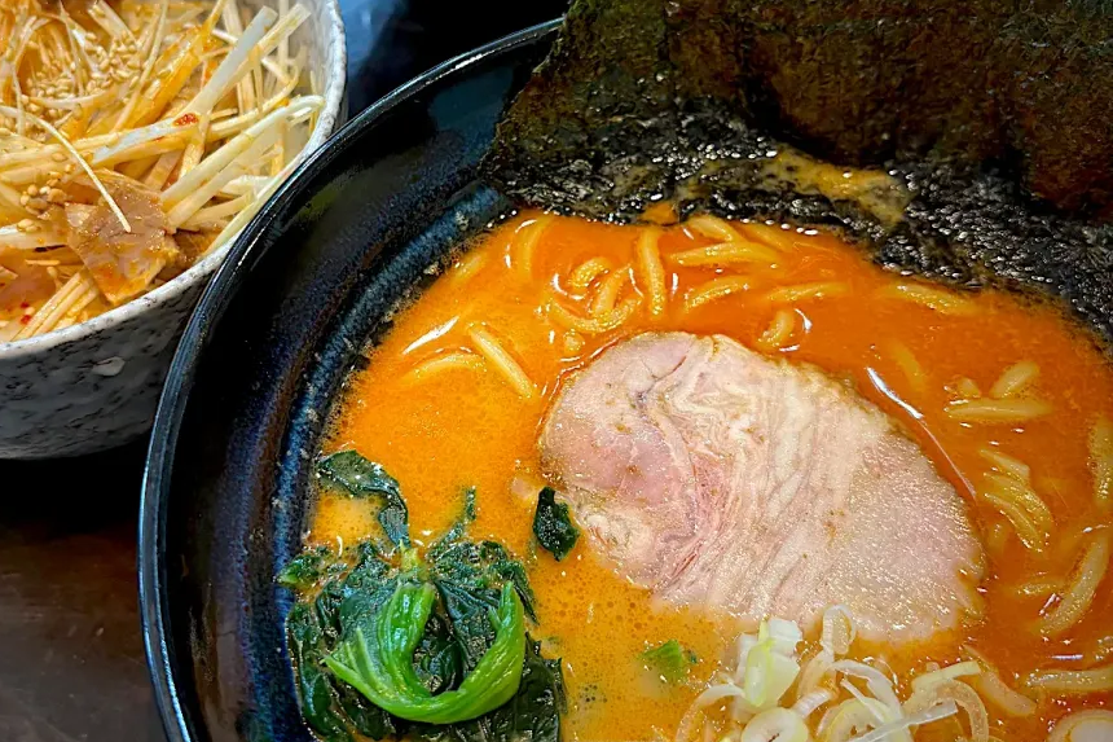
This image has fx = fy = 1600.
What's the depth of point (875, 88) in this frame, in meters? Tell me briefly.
Point (875, 88) sits about 0.316 meters away.
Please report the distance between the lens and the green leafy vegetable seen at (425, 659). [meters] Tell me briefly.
I'd estimate 0.265 meters.
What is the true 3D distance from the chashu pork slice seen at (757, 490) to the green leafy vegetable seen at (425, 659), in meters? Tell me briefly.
Estimated: 0.073 meters.
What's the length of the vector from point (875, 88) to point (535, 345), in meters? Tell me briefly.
About 0.084 meters.
